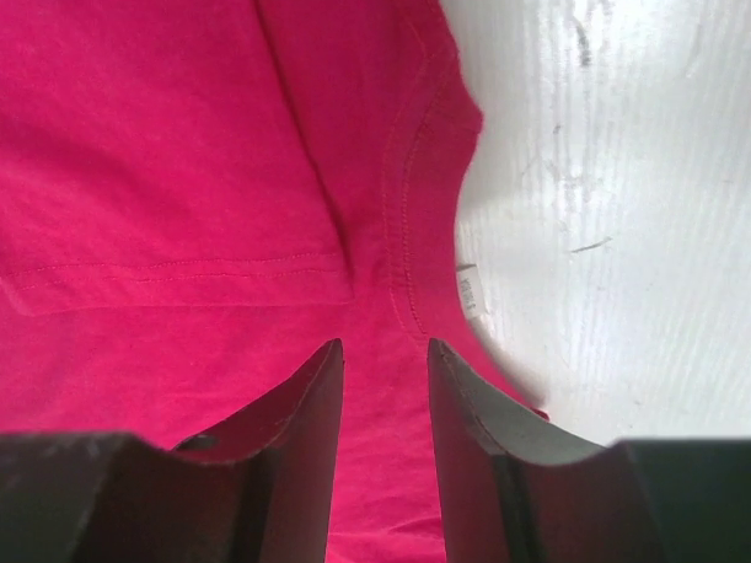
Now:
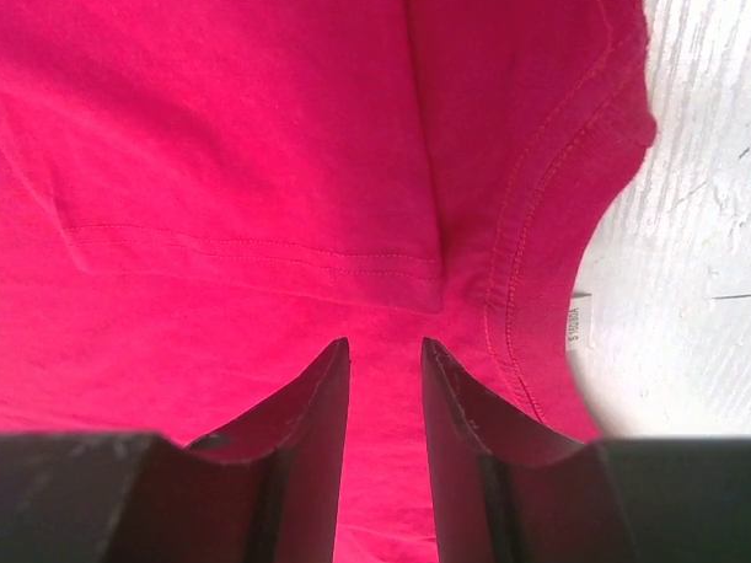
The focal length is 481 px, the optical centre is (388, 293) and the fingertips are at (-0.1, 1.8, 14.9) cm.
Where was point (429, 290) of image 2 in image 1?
[338, 281]
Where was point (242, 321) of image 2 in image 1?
[184, 341]
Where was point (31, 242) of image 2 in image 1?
out of view
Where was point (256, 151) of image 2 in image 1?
[169, 181]
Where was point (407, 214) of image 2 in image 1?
[305, 216]
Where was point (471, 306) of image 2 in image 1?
[379, 291]
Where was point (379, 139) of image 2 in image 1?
[269, 155]
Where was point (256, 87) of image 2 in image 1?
[159, 125]
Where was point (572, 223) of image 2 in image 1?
[437, 205]
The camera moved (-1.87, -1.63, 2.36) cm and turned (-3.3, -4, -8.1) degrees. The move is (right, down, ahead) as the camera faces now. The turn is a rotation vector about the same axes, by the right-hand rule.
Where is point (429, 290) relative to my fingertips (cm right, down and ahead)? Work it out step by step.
In image 1: (338, 281)
Lens distortion: small
With the camera's turn undone = (338, 281) rotated by (3.3, 4, 8.1) degrees = (376, 249)
Parallax in x = 376 − 429 = -53 px
Pixels from centre = 376 − 388 = -12 px
Depth = (focal length × move right − pixels from centre × move ahead) / parallax = (481 × (-1.87) − (-12) × 2.36) / (-53) = (-899.47 − (-28.32)) / (-53) = -871.15 / (-53) = 16.4 cm
Right of the camera = (x − centre x) × depth / focal length = (429 − 388) × 16.4 / 481 = 1.4 cm
Down from the camera = (y − centre y) × depth / focal length = (290 − 293) × 16.4 / 481 = -0.1 cm
Offset = (right, down, depth) − fingertips = (1.4, -0.1, 16.4) − (-0.1, 1.8, 14.9) = (1.5, -1.9, 1.5) cm
Between the fingers? no
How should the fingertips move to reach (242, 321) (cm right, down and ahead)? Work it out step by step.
In image 1: (184, 341)
Lens distortion: small
With the camera's turn undone = (184, 341) rotated by (3.3, 4, 8.1) degrees = (220, 286)
Parallax in y = 286 − 321 = -35 px
Pixels from centre = 286 − 293 = -7 px
Depth = (focal length × move down − pixels from centre × move ahead) / parallax = (481 × (-1.63) − (-7) × 2.36) / (-35) = (-784.03 − (-16.52)) / (-35) = -767.51 / (-35) = 21.9 cm
Right of the camera = (x − centre x) × depth / focal length = (242 − 388) × 21.9 / 481 = -6.6 cm
Down from the camera = (y − centre y) × depth / focal length = (321 − 293) × 21.9 / 481 = 1.3 cm
Offset = (right, down, depth) − fingertips = (-6.6, 1.3, 21.9) − (-0.1, 1.8, 14.9) = (-6.5, -0.5, 7.0) cm
Between the fingers? no
